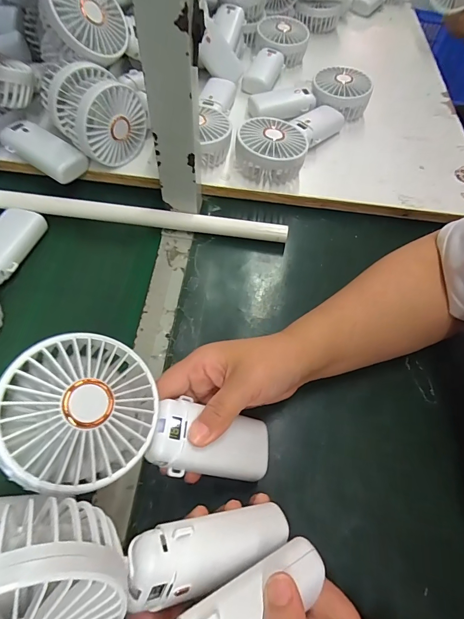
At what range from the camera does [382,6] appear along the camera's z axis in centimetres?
73.5

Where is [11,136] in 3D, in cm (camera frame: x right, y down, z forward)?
(-24.3, -19.3, 40.4)

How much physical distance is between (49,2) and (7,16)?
5.98 inches

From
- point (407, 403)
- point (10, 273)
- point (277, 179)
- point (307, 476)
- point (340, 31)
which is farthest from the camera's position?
point (340, 31)

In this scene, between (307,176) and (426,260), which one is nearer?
(426,260)

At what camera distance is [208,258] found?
40.1 centimetres

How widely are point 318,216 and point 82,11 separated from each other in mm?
340

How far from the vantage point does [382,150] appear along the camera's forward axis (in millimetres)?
494

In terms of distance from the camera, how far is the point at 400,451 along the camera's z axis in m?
0.314

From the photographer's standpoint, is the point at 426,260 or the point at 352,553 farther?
the point at 426,260

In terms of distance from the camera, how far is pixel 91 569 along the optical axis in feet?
0.500

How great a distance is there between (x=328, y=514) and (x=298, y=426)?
7.1cm

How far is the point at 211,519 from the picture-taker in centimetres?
21.2

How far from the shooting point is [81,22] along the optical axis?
0.379 metres

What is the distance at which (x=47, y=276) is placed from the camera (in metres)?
0.396

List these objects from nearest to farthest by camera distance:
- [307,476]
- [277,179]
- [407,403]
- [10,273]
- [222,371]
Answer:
[222,371] → [307,476] → [407,403] → [10,273] → [277,179]

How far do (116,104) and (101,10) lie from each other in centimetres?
10.5

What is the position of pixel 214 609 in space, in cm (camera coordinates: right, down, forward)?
(-0.8, 14.5, 17.9)

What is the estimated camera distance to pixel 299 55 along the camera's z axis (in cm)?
56.0

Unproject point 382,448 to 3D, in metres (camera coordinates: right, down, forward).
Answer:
(0.137, 0.125, 0.316)

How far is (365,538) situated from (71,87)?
0.514m

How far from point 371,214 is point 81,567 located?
0.443m

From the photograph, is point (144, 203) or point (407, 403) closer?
point (407, 403)
